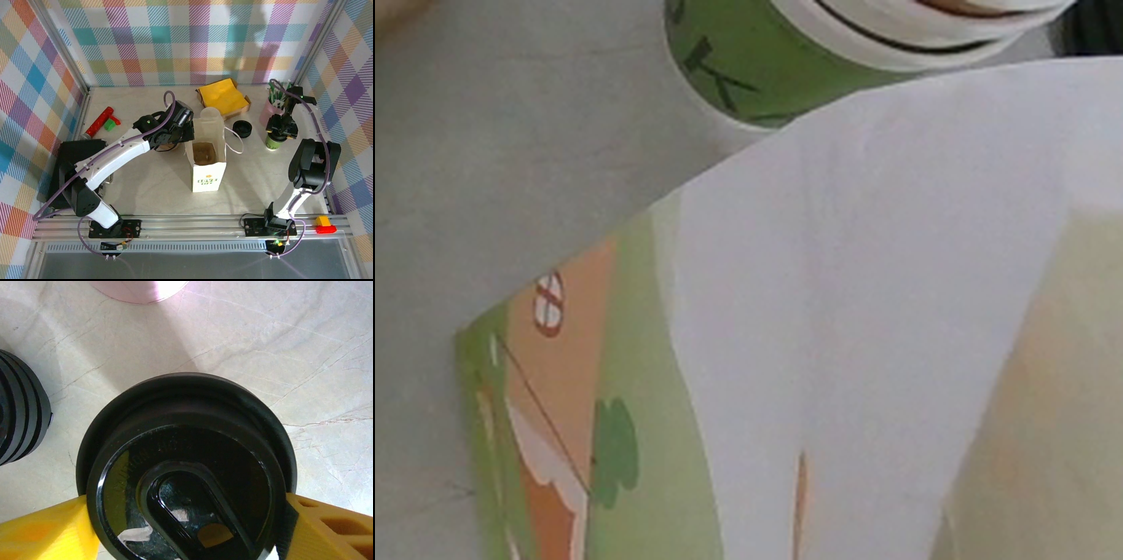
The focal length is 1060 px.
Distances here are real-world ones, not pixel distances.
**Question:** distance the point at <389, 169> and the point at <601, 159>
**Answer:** 6.1 cm

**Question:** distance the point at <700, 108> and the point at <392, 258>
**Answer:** 10.5 cm

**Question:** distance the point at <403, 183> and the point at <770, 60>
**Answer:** 11.2 cm

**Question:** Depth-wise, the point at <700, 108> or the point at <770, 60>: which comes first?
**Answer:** the point at <770, 60>

